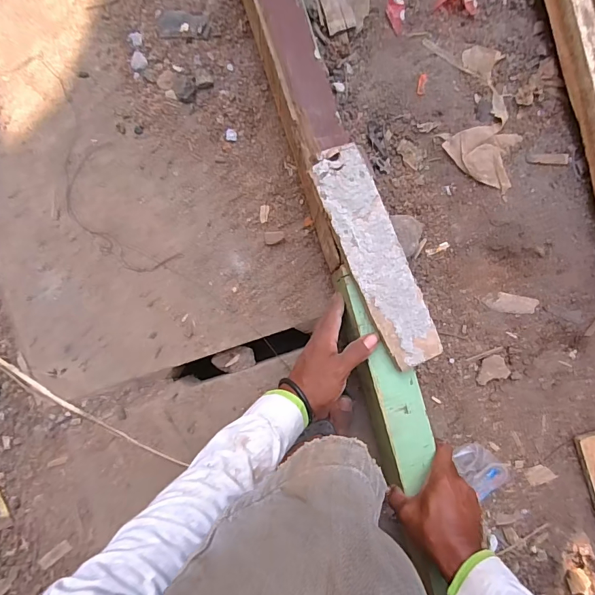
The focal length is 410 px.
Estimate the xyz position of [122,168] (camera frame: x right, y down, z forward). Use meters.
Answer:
(-0.229, -0.170, 0.615)

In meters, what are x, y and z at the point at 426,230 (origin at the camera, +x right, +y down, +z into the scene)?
(0.192, -0.095, 0.582)

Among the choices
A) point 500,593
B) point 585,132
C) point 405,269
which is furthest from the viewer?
point 585,132

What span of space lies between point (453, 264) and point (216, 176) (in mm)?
361

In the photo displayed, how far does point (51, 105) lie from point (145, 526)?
1.865 ft

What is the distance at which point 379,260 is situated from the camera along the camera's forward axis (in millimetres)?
459

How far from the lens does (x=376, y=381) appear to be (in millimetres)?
469

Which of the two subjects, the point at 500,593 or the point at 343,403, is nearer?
the point at 500,593

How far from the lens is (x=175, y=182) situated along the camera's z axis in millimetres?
616

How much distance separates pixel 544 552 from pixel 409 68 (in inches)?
29.51

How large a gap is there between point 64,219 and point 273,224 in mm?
275

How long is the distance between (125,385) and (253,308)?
20.3 centimetres

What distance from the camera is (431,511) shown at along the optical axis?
0.417 m

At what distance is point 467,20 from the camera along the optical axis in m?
0.571

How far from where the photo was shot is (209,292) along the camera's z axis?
600 mm

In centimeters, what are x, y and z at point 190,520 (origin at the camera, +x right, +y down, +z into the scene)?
(-8.0, 17.6, 32.4)

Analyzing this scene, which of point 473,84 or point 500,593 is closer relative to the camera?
point 500,593

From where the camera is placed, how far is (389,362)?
0.468m

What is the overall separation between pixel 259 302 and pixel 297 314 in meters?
0.056

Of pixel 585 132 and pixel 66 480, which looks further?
pixel 66 480

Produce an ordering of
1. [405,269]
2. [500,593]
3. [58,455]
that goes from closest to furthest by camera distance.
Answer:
[500,593]
[405,269]
[58,455]

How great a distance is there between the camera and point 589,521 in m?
0.522

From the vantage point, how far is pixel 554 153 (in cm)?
54.0
